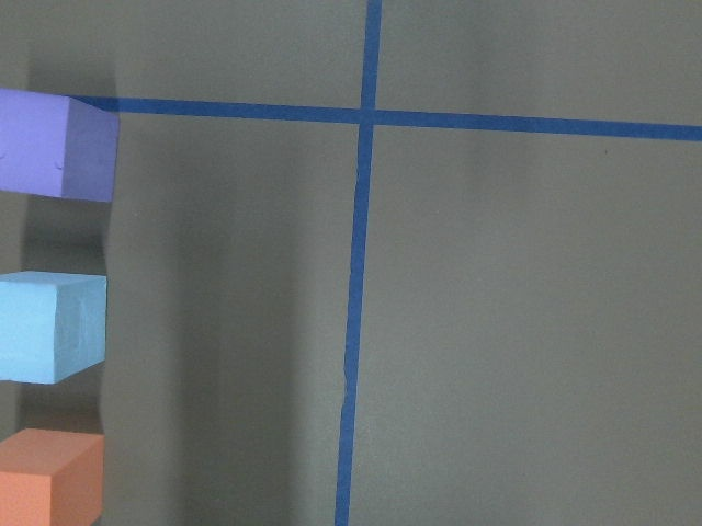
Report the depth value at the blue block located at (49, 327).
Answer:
~307 millimetres
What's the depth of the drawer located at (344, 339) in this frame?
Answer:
not in frame
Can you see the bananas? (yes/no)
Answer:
no
